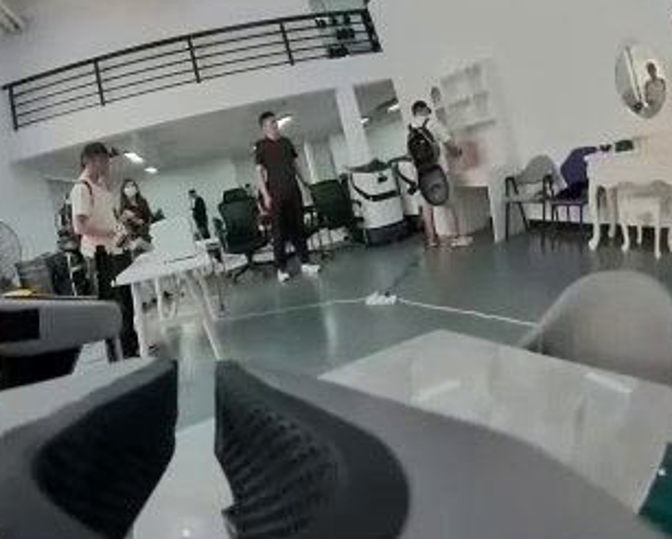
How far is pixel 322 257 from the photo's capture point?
4.65 metres

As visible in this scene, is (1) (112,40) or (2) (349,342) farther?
(1) (112,40)

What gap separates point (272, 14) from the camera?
4386mm

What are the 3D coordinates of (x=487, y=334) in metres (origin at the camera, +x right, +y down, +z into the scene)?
(0.932, 0.404, 2.163)

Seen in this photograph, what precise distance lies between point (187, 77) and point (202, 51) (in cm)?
51.0

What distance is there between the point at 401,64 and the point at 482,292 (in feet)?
12.34

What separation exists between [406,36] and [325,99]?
1.75 meters

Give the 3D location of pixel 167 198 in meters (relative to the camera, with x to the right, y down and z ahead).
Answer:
(-4.165, -1.732, 7.448)

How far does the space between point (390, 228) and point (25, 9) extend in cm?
682.8

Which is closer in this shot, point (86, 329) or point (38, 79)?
point (86, 329)

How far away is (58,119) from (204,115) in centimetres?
232.3

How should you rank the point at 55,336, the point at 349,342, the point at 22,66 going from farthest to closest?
the point at 22,66, the point at 349,342, the point at 55,336

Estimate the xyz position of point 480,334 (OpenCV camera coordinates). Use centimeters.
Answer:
(89.9, 40.6, 218.8)

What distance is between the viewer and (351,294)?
3237 mm

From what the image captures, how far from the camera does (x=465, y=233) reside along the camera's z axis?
4.37 meters

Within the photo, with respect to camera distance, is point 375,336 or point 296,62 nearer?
point 375,336

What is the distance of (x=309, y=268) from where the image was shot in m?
4.16

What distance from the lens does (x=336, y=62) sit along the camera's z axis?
4784 mm

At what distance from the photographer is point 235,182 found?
808.9 cm

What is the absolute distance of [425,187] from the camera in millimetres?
4033

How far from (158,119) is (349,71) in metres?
3.15

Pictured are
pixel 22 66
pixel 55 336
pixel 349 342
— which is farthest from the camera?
pixel 22 66

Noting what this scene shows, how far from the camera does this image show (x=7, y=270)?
2.72m
